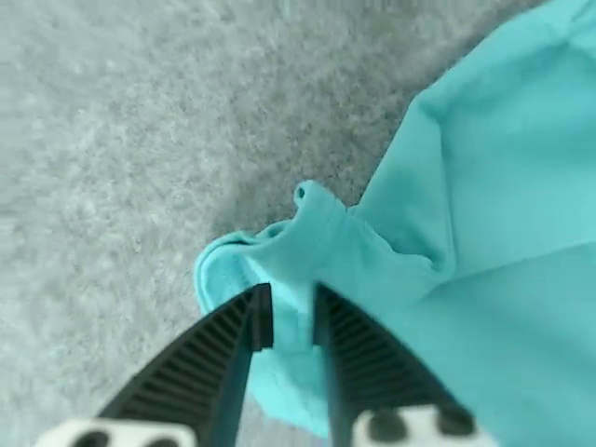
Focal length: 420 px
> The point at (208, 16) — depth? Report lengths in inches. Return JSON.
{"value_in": 6.9}
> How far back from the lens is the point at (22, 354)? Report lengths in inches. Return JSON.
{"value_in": 7.9}
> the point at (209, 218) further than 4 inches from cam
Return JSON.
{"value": true}
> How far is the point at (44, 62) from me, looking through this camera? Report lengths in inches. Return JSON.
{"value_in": 7.4}
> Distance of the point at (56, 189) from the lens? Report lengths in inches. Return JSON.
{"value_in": 7.6}
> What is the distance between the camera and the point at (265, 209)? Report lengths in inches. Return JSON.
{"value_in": 7.0}
